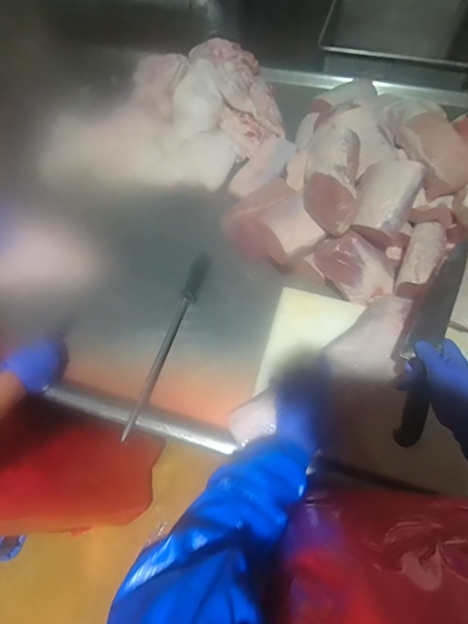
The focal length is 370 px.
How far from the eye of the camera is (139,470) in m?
1.121

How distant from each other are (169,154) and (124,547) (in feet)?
4.139

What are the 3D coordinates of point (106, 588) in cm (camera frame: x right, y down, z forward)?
(-42.6, 92.5, 122.5)

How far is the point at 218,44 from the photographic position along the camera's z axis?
1087 mm

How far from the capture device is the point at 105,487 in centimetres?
104.3

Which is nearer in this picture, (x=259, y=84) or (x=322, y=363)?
(x=322, y=363)

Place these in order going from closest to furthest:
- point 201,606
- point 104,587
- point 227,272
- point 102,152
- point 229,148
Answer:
point 201,606
point 227,272
point 229,148
point 102,152
point 104,587

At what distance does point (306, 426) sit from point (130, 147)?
87.3 cm

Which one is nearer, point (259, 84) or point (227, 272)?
point (227, 272)

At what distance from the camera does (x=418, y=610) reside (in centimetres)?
19.9

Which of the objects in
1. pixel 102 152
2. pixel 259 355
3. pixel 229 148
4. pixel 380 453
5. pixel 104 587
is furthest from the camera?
pixel 104 587

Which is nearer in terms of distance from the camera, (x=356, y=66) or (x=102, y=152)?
(x=102, y=152)

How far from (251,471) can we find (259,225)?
445 millimetres

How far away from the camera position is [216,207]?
2.911ft

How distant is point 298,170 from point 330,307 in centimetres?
32.1

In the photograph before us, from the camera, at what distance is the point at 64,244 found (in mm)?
885

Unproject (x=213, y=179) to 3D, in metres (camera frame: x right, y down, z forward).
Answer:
(-0.050, -0.319, 0.880)

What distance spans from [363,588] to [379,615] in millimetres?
23

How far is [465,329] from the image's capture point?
0.676m

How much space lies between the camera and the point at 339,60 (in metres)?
1.484

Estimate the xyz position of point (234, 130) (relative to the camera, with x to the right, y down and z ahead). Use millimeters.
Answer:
(1, -477, 958)

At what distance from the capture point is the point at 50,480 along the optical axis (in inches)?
34.40

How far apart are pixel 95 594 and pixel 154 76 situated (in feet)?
5.291
